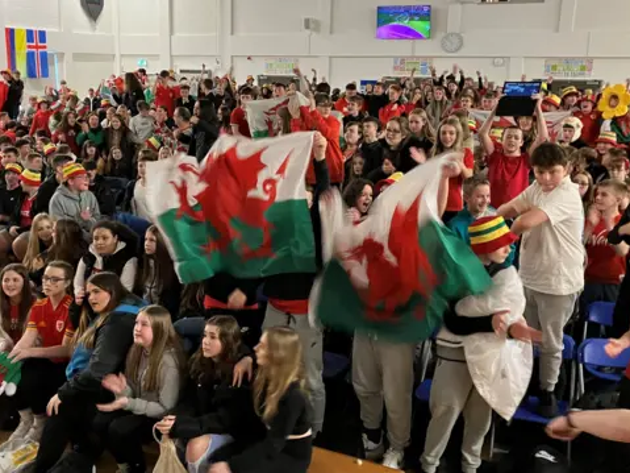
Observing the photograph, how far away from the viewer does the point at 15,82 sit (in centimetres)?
1451

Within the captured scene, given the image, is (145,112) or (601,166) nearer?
(601,166)

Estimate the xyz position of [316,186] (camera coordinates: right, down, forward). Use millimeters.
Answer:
(7, -345, 4398)

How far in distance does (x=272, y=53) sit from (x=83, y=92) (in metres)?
6.61

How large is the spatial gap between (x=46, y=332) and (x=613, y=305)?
4.11 m

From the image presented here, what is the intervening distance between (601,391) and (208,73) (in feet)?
47.9

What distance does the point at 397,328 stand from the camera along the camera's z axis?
3.66 meters

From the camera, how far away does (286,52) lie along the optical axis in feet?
61.7

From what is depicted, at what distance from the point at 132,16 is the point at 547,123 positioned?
17230 mm

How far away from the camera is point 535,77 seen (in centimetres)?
1630

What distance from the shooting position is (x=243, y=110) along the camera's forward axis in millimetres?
9361

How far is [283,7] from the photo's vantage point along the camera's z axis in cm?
1865

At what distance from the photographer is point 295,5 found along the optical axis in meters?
18.5

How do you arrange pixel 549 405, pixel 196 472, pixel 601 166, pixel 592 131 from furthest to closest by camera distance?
pixel 592 131, pixel 601 166, pixel 549 405, pixel 196 472

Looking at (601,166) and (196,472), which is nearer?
(196,472)

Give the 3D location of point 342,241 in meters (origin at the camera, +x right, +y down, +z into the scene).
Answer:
(0.16, 0.03, 3.85)

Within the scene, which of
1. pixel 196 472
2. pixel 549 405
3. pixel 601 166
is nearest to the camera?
pixel 196 472

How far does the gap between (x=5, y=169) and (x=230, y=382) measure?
5.39 meters

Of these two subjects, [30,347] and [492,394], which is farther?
[30,347]

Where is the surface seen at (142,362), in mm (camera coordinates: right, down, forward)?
(-1083, 794, 3948)

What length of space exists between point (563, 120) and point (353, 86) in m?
4.82

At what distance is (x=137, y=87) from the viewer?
40.6 feet

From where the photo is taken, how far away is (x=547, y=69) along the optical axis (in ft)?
53.0
